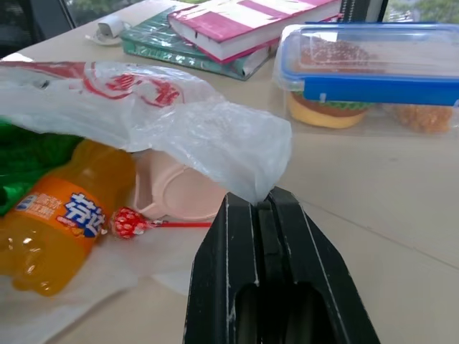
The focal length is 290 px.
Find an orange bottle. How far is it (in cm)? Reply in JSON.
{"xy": [50, 232], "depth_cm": 17.7}
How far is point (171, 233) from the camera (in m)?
0.212
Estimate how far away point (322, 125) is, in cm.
29.0
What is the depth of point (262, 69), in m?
0.394
